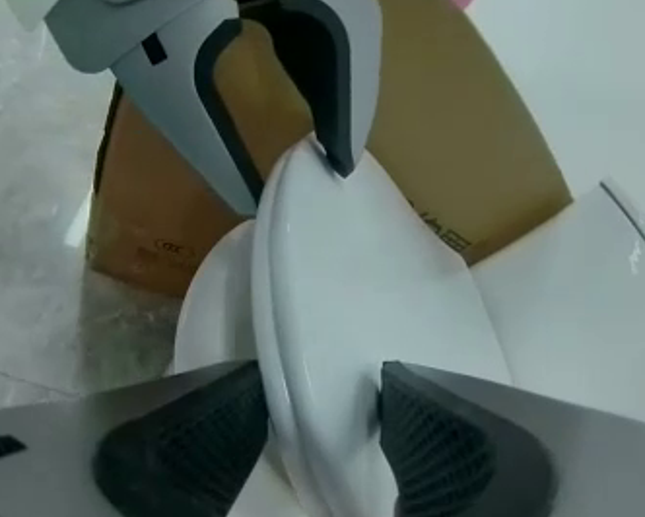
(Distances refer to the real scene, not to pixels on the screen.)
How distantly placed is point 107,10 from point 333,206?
0.12m

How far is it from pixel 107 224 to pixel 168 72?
40.5 cm

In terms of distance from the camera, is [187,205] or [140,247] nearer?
[187,205]

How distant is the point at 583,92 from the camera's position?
55.6 centimetres

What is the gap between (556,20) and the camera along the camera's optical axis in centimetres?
54.3

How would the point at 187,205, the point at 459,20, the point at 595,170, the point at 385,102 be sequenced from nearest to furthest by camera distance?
the point at 459,20 → the point at 385,102 → the point at 187,205 → the point at 595,170

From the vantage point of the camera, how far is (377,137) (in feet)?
1.05

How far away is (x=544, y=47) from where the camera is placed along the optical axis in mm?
583

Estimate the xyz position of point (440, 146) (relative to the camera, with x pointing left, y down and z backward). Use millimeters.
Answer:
(-150, -139, -338)

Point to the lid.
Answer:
(346, 292)

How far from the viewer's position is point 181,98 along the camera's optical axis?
3.85 inches

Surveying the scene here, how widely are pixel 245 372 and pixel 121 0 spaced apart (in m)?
0.13

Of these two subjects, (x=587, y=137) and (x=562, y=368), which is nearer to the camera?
(x=562, y=368)

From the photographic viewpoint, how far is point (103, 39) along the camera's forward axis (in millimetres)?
72

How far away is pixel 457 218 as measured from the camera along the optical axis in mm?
456

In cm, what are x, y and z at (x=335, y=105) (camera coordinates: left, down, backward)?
(-0.6, -7.6, -13.4)

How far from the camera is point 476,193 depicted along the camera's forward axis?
413mm
